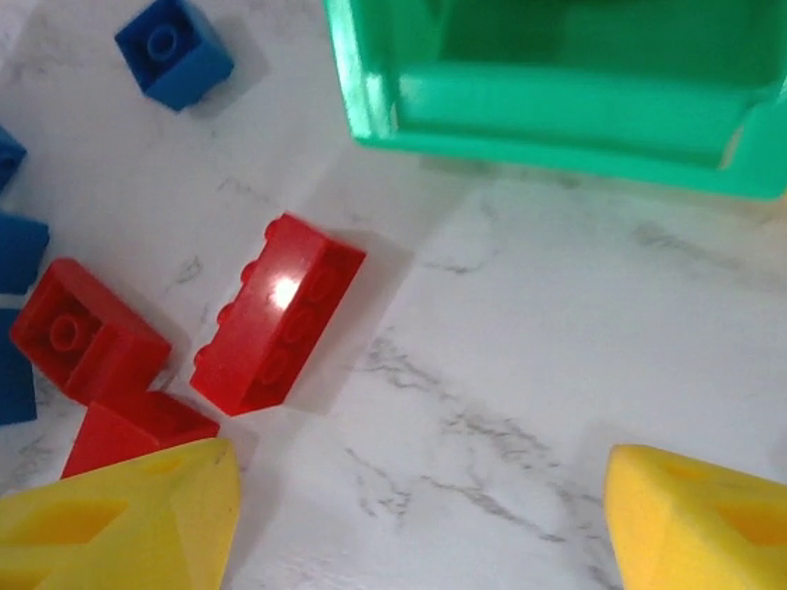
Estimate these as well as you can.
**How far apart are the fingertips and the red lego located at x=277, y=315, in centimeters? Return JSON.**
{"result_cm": 8.9}

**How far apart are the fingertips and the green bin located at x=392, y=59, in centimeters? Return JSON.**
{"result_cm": 11.2}

